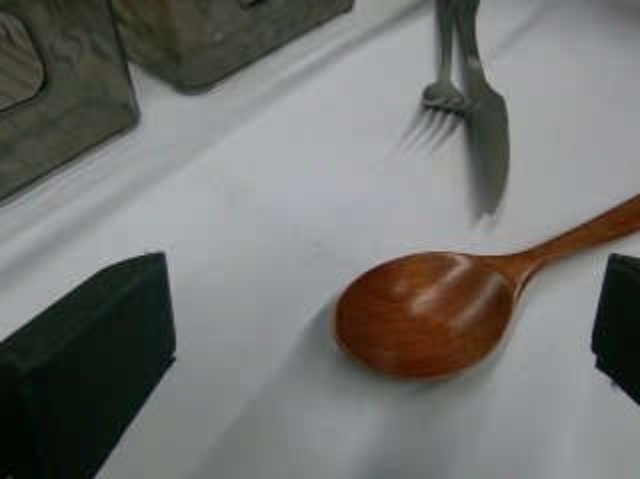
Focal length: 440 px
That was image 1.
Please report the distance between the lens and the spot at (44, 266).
About 15 cm.
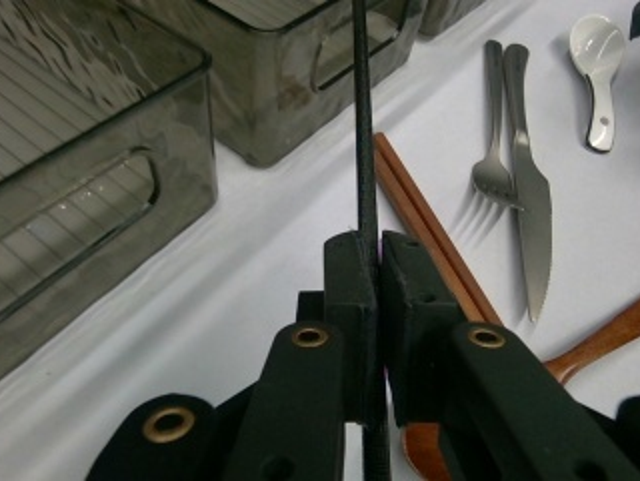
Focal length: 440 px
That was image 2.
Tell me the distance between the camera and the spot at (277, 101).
About 19 cm.
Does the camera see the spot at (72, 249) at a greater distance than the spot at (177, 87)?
yes
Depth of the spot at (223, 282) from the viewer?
Somewhere near 19 cm.
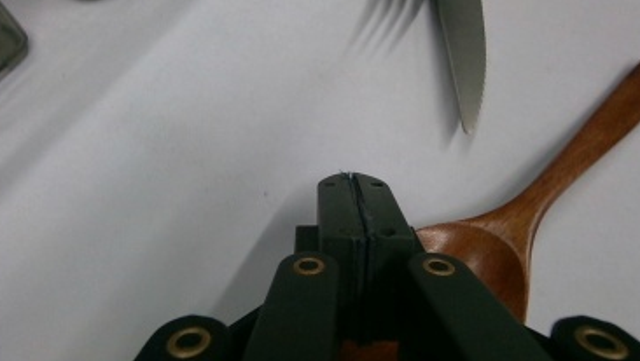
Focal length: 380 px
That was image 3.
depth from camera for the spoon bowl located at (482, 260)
The spoon bowl located at (482, 260) sits about 10 cm away.
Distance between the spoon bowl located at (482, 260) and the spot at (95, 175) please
Around 12 cm.
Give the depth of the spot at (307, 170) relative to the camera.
Looks like 13 cm.
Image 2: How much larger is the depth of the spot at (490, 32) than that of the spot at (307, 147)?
The gap is 9 cm.
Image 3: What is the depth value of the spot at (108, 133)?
About 13 cm.
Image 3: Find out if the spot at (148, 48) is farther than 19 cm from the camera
no
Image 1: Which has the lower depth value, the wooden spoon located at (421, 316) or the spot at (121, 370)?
The spot at (121, 370) sits closer.
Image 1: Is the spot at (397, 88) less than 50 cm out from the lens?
yes
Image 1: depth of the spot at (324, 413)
Maybe 13 cm.
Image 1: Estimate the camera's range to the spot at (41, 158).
About 17 cm.
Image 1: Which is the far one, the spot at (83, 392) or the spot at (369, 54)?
Looks like the spot at (369, 54).
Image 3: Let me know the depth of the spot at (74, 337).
I'd say 10 cm.
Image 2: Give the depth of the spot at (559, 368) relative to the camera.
That's 18 cm.
